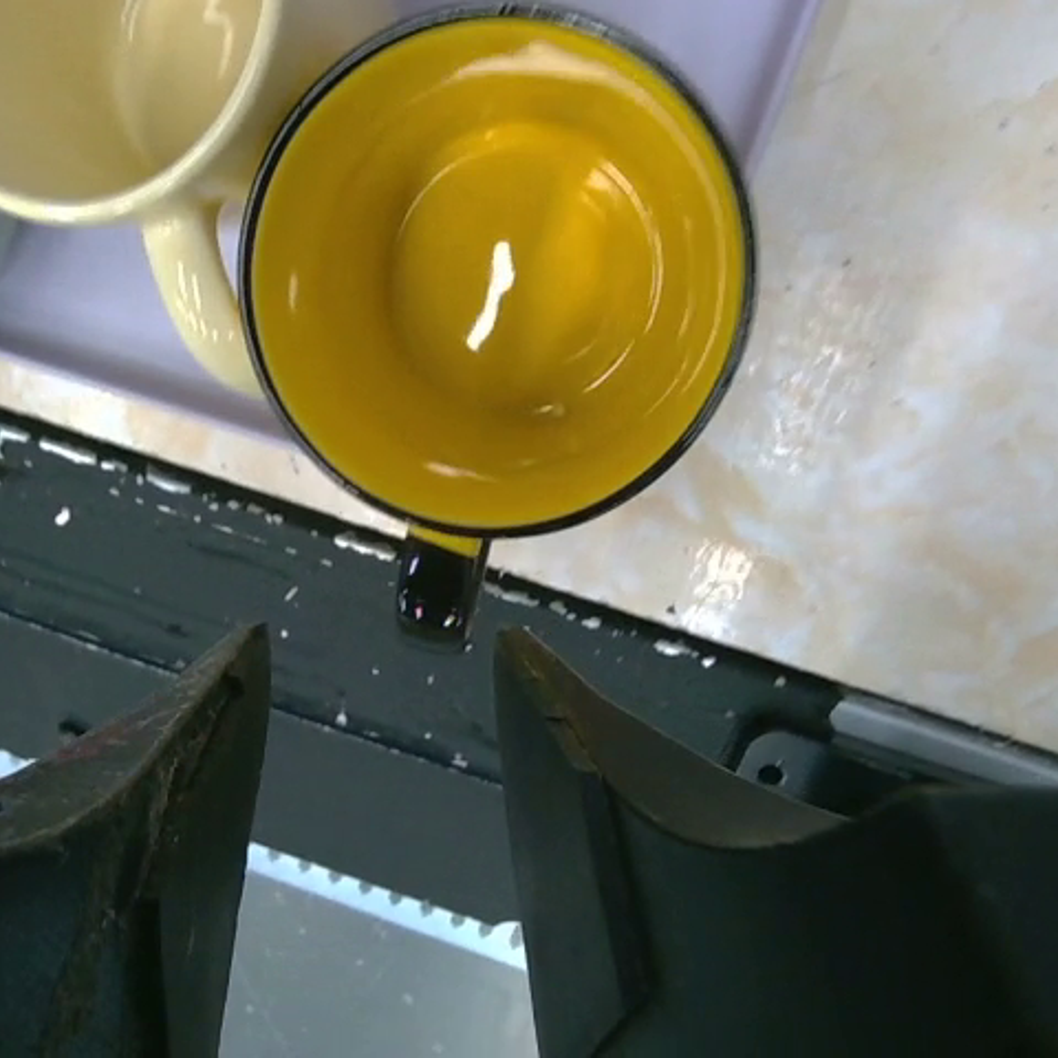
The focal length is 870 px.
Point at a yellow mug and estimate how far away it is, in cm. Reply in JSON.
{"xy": [497, 252], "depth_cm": 21.4}
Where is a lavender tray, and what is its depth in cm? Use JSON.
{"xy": [76, 309], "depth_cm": 25.0}
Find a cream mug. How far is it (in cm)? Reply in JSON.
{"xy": [69, 111], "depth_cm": 19.2}
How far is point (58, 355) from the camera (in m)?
0.256
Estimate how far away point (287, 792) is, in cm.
28.3
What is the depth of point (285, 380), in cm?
15.7
